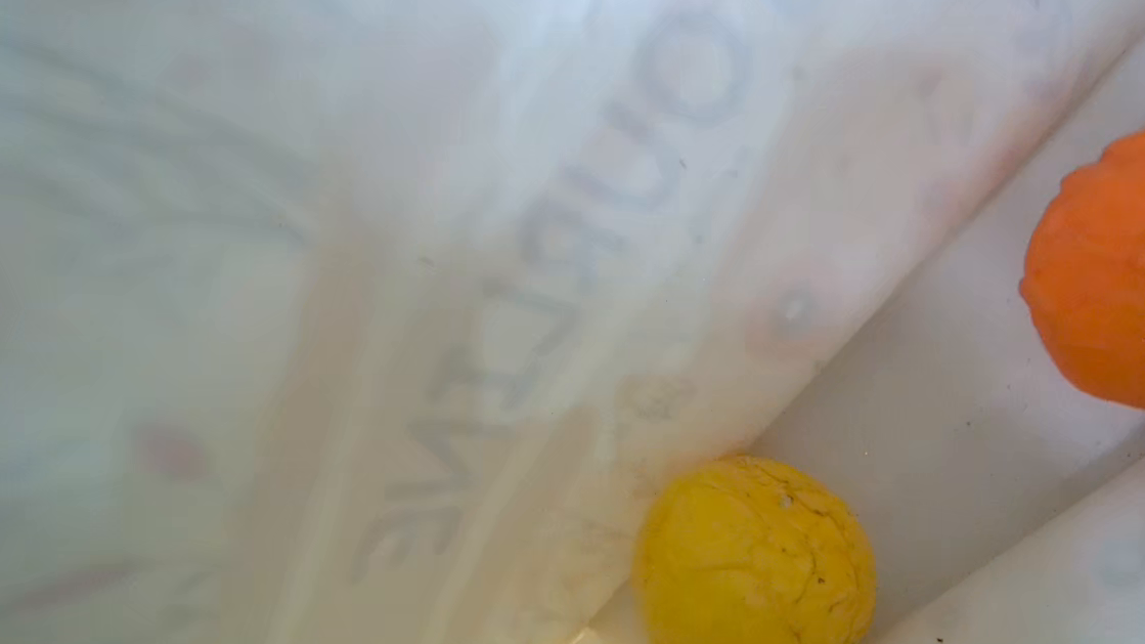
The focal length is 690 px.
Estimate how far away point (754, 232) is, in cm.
16.1
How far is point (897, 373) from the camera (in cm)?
22.7
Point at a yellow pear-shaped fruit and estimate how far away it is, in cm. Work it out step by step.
Pixel: (752, 555)
Opposite edges: (645, 625), (874, 593)
Size in pixels = √((874 − 645)² + (625 − 593)²) = 231 px
True size ≈ 6.3 cm
Depth = focal length × true size / size in pixels = 690 × 6.3 / 231 = 18.8 cm
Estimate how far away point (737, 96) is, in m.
0.129
